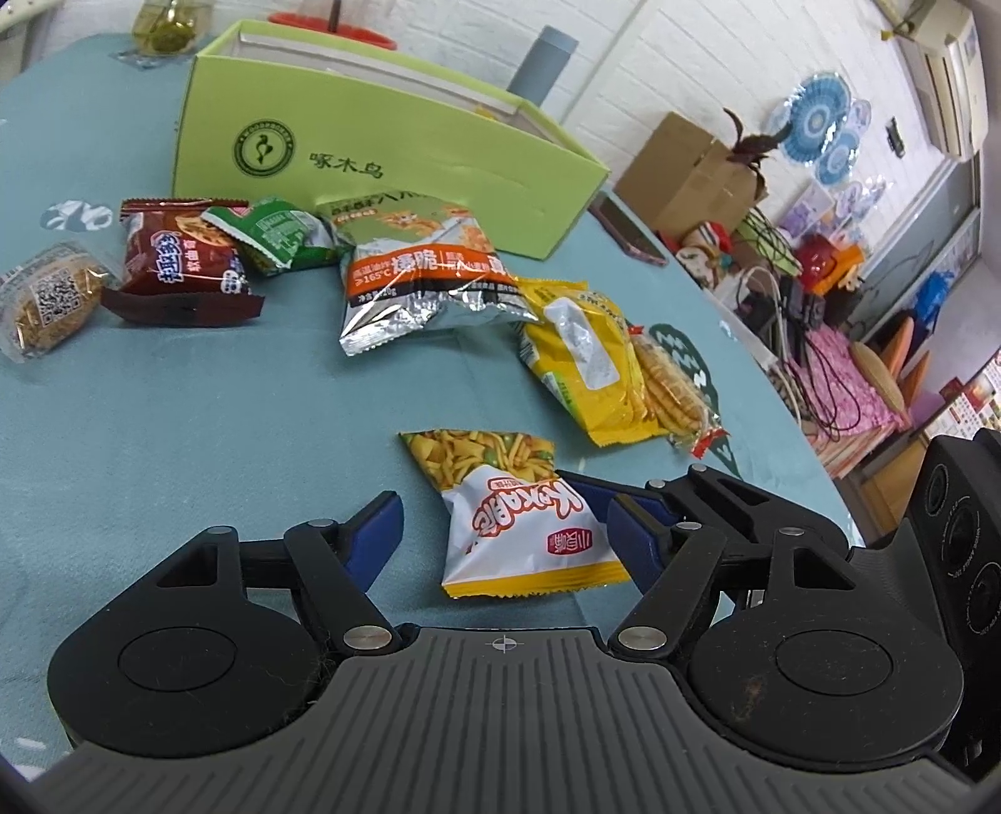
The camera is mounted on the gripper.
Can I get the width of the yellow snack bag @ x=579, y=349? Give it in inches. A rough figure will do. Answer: 2in
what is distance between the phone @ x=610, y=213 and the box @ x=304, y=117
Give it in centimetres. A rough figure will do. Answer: 42cm
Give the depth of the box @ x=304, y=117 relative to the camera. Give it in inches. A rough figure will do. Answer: 8in
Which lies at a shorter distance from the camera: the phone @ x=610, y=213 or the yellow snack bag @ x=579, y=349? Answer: the yellow snack bag
